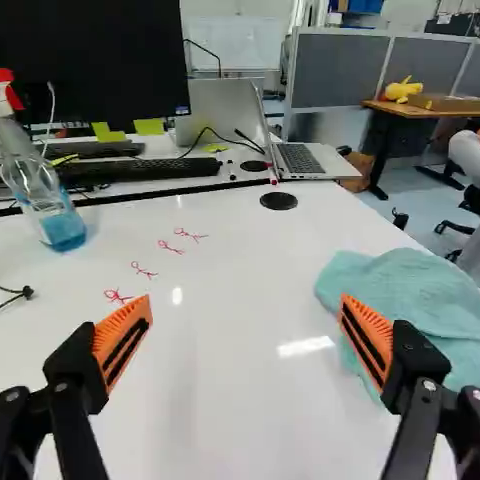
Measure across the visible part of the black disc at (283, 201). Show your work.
Physical size: about 8.8 cm
Edge pixels: (260, 201), (297, 201)
Size in the image = 297 - 260 = 37 px
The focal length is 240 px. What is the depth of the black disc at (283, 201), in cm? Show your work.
Depth = focal length * physical size / size in the image = 240 * 8.8 / 37 = 57.1 cm
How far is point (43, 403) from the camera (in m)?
0.101
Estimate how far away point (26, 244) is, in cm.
43.7
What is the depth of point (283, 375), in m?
0.258
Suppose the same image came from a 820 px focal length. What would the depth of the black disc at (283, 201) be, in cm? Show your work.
Depth = focal length * physical size / size in the image = 820 * 8.8 / 37 = 195.0 cm
